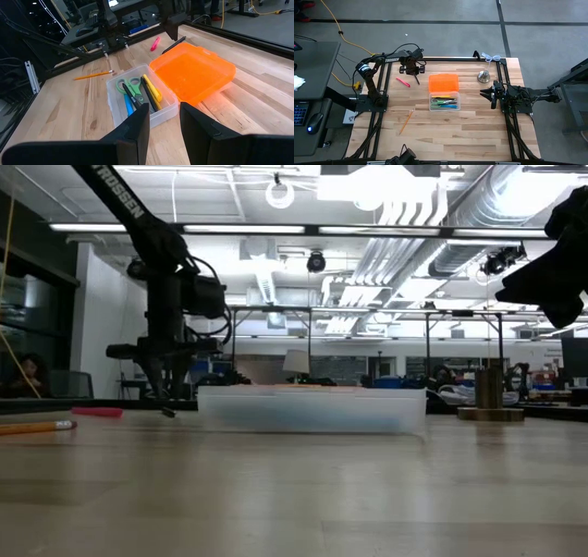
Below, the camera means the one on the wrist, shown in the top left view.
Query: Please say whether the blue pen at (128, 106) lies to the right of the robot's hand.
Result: No.
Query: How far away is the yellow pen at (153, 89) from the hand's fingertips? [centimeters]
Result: 25.8 centimeters.
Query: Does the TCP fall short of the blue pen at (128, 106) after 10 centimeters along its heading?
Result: Yes.
